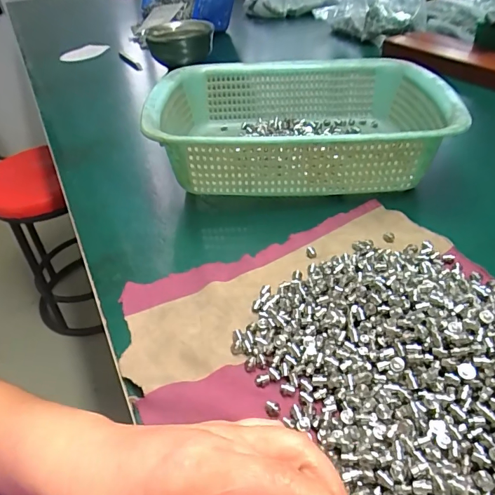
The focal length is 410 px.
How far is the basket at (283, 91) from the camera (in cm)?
44.1
